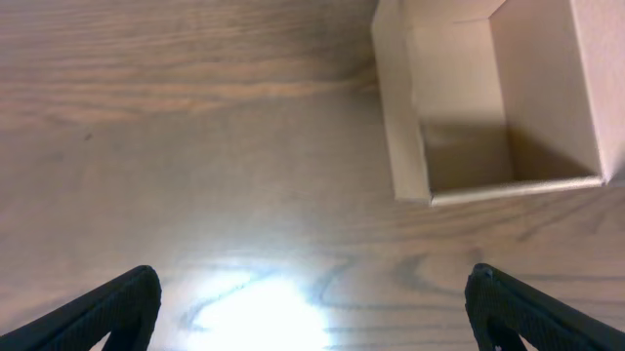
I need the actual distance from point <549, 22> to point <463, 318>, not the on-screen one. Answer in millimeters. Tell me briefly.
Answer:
~292 millimeters
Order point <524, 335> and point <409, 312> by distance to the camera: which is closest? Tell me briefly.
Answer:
point <524, 335>
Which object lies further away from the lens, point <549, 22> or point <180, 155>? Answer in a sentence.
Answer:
It's point <180, 155>.
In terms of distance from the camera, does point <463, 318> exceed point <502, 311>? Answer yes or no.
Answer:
Yes
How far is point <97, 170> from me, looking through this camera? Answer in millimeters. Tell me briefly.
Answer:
346 millimeters from the camera.
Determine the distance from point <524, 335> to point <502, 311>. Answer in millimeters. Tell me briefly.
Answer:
Best guess: 8 millimeters.
